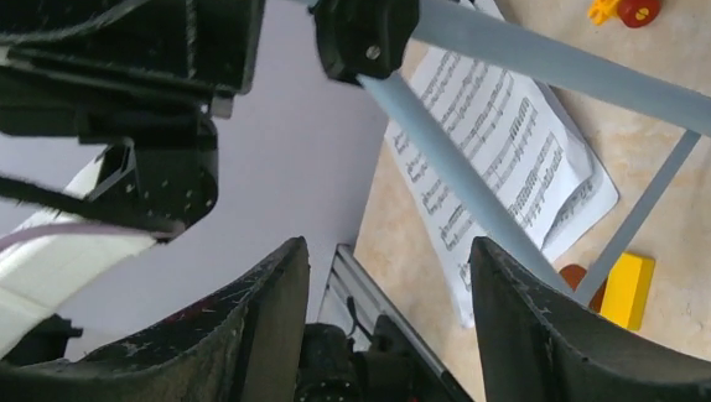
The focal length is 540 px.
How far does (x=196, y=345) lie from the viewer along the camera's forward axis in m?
0.079

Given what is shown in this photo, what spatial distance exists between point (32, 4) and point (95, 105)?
0.114 m

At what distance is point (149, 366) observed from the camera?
0.067 meters

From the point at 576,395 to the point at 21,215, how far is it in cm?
78.8

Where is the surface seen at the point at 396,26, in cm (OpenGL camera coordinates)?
(1.4, 6.0, -18.1)

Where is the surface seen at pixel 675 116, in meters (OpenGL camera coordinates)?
(0.168, 0.044, -0.265)

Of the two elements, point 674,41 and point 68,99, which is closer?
point 68,99

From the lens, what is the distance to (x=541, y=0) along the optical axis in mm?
490

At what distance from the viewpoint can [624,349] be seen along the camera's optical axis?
0.238 feet

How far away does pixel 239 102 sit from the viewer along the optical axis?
0.754 meters

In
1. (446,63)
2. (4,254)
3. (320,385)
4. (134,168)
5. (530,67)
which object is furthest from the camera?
(446,63)

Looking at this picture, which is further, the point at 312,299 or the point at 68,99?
the point at 312,299

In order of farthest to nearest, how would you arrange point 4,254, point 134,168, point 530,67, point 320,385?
point 320,385
point 4,254
point 134,168
point 530,67

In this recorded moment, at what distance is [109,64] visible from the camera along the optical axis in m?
0.216

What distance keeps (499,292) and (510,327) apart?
0.011m

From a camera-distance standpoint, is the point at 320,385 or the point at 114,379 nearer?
the point at 114,379

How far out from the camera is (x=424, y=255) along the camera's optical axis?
2.054 ft

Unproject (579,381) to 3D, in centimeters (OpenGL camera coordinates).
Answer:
(2.6, -2.1, -6.1)

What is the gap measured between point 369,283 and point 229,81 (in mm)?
557

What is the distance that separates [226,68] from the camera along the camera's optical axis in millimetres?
217

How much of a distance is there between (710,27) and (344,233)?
2.048ft

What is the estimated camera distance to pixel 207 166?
344 mm

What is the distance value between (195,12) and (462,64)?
16.81 inches
